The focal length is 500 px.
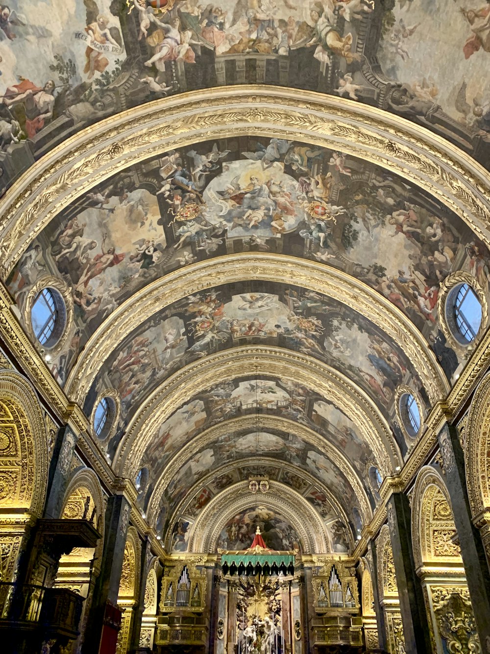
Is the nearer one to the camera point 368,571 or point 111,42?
point 111,42

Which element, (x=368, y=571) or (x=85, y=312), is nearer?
(x=85, y=312)

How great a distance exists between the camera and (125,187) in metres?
13.3

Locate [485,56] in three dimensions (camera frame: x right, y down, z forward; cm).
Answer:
(453, -509, 948)

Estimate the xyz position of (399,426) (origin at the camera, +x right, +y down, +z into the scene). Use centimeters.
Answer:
(551, 355, 1792)

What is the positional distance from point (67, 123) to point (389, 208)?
322 inches

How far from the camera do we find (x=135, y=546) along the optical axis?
20828 millimetres

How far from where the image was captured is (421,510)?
15953 millimetres

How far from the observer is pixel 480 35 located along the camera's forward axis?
9.34m

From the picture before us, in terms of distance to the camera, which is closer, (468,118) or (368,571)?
(468,118)

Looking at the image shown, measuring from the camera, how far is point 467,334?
42.2 feet

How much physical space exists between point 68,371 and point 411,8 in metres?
12.1

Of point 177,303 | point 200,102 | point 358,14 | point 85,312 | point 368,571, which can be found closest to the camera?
point 358,14

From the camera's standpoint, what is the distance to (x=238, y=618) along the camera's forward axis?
28.8m

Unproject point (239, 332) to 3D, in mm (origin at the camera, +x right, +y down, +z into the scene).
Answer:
(-208, 208, 20375)

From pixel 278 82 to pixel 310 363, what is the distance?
1146 centimetres

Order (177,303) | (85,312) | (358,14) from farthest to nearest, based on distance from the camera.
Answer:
1. (177,303)
2. (85,312)
3. (358,14)

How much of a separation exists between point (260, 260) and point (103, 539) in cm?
1075

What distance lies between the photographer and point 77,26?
9906mm

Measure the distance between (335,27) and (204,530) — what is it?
2521 cm

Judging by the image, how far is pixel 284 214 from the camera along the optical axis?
15242 mm

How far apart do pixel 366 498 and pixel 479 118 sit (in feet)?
56.8

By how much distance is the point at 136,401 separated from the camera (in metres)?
19.3
